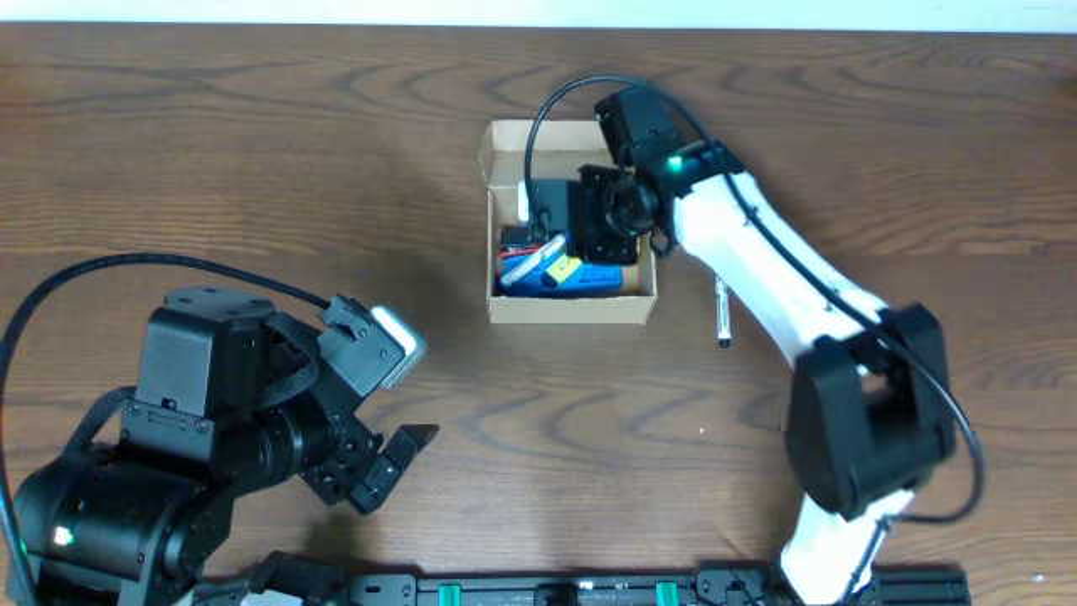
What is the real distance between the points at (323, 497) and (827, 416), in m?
0.33
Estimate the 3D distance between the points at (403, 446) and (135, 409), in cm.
17.3
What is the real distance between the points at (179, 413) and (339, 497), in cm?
14.9
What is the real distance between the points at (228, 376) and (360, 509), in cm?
16.5
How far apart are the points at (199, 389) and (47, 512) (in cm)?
8.4
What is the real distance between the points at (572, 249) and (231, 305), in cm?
42.2
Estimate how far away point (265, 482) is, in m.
0.46
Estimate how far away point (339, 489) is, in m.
0.51
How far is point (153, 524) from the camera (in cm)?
35.0
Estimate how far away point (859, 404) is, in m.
0.47
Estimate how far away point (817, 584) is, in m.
0.65
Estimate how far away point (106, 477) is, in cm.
36.2
